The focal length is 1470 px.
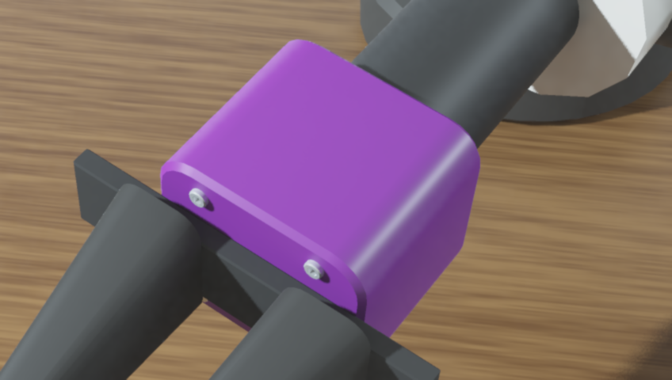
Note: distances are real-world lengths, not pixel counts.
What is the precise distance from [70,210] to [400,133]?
8.58 inches

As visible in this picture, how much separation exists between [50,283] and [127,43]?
0.461 ft

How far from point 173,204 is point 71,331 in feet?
0.145

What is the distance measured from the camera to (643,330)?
50.4cm

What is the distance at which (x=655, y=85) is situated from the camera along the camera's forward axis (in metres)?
0.595

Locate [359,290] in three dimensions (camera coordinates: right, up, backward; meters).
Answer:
(0.005, -0.023, -0.338)

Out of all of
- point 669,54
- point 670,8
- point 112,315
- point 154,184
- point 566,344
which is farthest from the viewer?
point 669,54

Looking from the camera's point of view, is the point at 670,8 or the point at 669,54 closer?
the point at 670,8

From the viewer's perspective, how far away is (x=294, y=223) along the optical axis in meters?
0.341

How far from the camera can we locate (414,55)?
385mm

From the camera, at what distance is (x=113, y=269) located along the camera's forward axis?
34.3cm

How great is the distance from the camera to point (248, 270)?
351 millimetres

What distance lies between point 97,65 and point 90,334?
0.288m

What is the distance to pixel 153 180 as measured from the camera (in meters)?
0.556

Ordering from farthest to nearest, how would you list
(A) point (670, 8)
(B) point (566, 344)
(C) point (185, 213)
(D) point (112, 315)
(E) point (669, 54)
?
(E) point (669, 54), (B) point (566, 344), (A) point (670, 8), (C) point (185, 213), (D) point (112, 315)

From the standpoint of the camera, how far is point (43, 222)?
21.19 inches

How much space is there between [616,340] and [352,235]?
0.622 ft

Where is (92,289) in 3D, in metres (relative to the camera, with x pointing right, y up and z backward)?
(-0.056, -0.023, -0.340)

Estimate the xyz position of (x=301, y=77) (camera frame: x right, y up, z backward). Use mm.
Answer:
(-9, 28, -368)

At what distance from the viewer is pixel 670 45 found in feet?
1.515

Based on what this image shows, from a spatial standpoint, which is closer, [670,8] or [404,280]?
[404,280]
